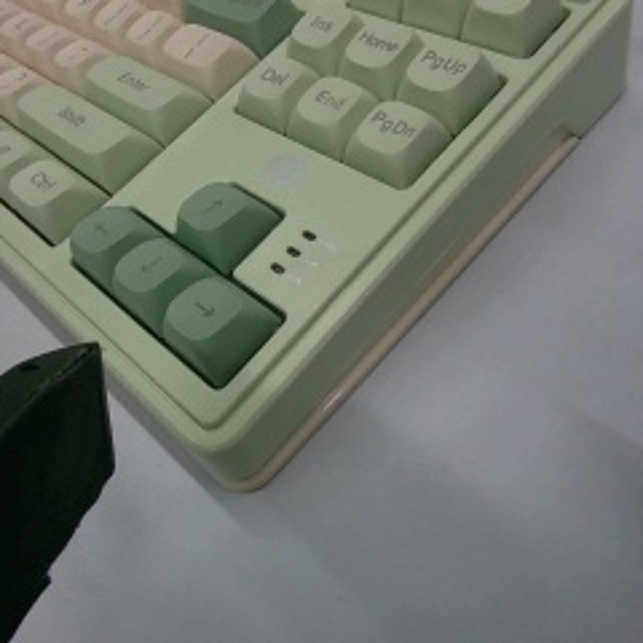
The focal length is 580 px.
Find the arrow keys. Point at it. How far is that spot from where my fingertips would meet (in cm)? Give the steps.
Where the fingertips would meet: at (382, 355), depth: about 11.2 cm
Arrow keys: at (172, 263), depth: about 12.0 cm
Forward = object depth - fingertip depth = 12.0 - 11.2 = 0.8 cm
Right of the fingertips: about -4.3 cm
Down from the fingertips: about -1.8 cm
Distance = sqrt(forward^2 + right^2 + down^2) = sqrt(0.8^2 + (-4.3)^2 + (-1.8)^2) = 4.7 cm
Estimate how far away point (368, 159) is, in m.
0.127
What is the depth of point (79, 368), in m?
0.081
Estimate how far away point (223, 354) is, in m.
0.110
